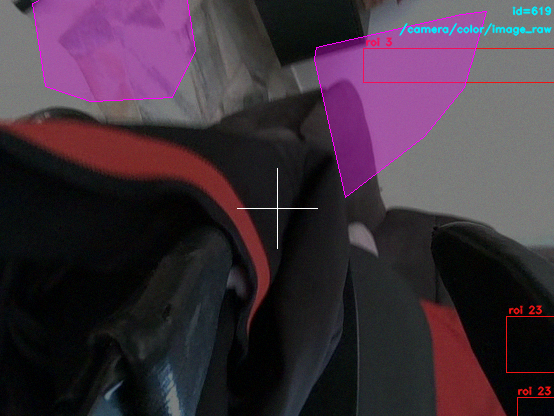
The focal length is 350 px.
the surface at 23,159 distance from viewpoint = 78 millimetres
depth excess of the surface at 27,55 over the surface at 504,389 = 642 millimetres
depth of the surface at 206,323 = 74 millimetres
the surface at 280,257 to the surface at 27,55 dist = 844 millimetres
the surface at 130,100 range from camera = 925 millimetres
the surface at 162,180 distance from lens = 86 millimetres
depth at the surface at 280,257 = 133 millimetres
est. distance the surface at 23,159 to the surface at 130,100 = 949 millimetres
